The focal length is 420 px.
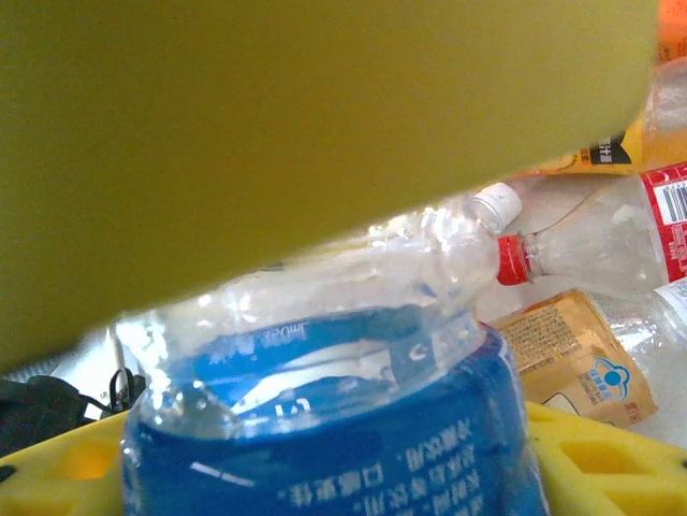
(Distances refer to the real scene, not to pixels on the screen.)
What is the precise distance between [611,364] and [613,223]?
77 millimetres

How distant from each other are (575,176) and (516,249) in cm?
9.7

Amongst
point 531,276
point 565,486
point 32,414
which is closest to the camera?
point 565,486

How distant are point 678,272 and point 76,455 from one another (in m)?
0.24

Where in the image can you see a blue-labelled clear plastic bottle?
[354, 430]

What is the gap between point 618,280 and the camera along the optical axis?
0.703 feet

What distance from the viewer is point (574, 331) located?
0.18 meters

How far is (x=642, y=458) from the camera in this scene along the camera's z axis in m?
0.06

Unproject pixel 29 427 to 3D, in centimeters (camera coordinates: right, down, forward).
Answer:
(-24.4, 13.2, 33.0)

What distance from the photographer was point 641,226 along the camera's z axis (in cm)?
20.0

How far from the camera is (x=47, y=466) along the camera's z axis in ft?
0.21

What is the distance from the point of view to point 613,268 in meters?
0.21

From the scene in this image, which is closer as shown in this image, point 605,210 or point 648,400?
point 648,400

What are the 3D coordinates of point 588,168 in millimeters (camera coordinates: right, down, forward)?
(156, -57, 260)

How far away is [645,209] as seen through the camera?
19.7 cm

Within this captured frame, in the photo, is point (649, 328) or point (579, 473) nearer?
point (579, 473)

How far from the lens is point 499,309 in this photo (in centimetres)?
27.8
